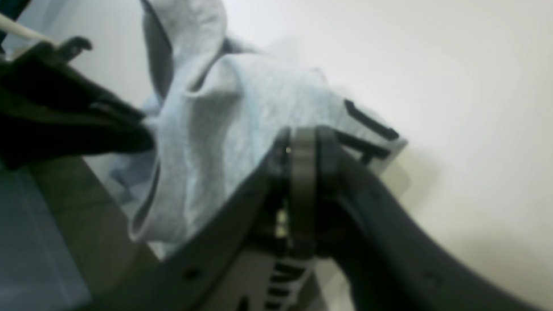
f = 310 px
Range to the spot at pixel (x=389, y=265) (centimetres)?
The depth is 5.9 centimetres.

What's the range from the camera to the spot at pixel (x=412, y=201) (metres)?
I'd say 0.176 metres.

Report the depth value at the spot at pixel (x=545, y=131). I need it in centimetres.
It's roughly 14.8 centimetres from the lens.

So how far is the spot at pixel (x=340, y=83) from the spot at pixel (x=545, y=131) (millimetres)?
I get 126 millimetres.

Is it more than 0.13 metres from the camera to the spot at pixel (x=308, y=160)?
no

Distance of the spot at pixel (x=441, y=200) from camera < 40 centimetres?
yes

